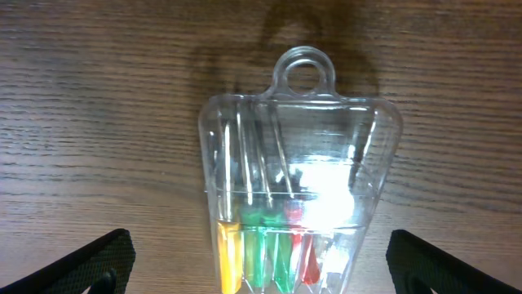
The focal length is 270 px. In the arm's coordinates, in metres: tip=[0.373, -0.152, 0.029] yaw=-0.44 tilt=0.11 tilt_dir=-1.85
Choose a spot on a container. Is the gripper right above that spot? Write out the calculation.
Container: pixel (298, 147)
Spot straight below the gripper: (257, 191)
Offset right in the image ≈ 0.017 m
Offset up in the image ≈ 0.020 m
Image right, in the arm's axes = (cos(yaw), sin(yaw)) = (cos(-0.44), sin(-0.44)) = (0.905, -0.426)
Image up, in the arm's axes = (-sin(yaw), cos(yaw)) = (0.426, 0.905)
Move = offset right * image right + offset up * image up = 0.017 * (0.905, -0.426) + 0.020 * (0.426, 0.905) = (0.024, 0.011) m
New position = tip + move = (0.373, -0.152) + (0.024, 0.011) = (0.397, -0.141) m
Distance to move = sqrt(0.024^2 + 0.011^2) = 0.026 m
Lined up (within 0.02 m)? 0.026 >= 0.02, so no
